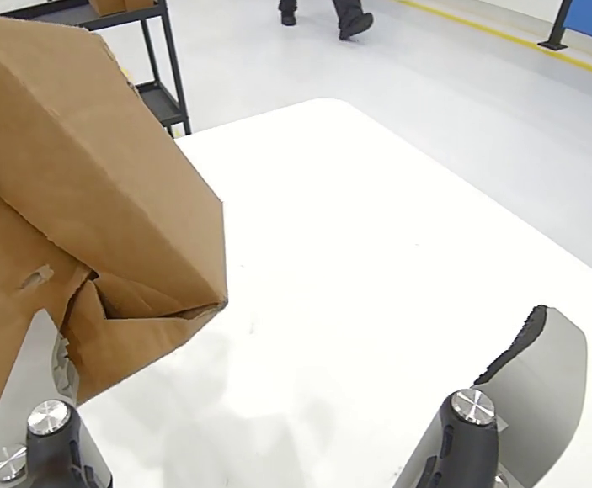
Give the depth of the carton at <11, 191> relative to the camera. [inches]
4.1 in or so.

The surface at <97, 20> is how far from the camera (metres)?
Roughly 1.182 m.

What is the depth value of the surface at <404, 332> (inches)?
About 15.3 in from the camera.

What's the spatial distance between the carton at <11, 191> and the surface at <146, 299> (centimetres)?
Approximately 4.7 cm.

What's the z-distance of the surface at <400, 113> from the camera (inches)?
Depth: 81.1 in.

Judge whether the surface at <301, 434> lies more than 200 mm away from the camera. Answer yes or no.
Yes

